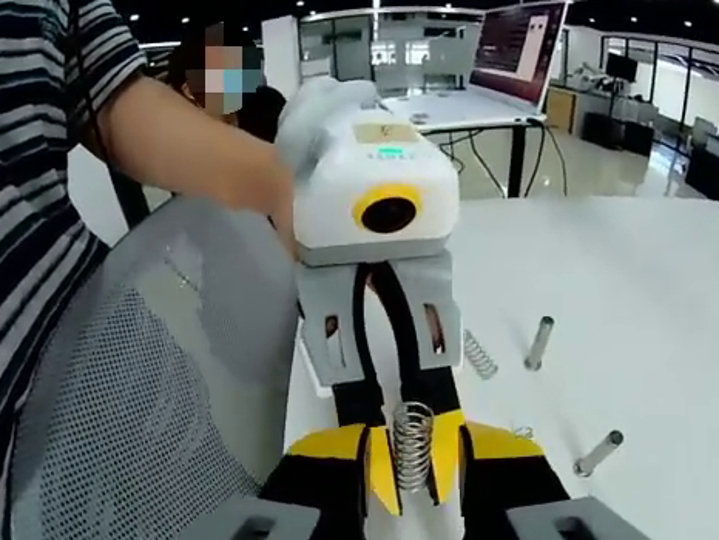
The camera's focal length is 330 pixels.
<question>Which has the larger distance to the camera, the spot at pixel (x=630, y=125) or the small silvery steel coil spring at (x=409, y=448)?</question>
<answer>spot at pixel (x=630, y=125)</answer>
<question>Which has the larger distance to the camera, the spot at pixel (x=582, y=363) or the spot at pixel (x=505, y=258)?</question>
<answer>spot at pixel (x=505, y=258)</answer>
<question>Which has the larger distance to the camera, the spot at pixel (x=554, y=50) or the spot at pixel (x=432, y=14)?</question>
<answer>spot at pixel (x=432, y=14)</answer>
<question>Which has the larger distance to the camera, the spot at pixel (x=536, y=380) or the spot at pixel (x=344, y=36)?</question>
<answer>spot at pixel (x=344, y=36)</answer>
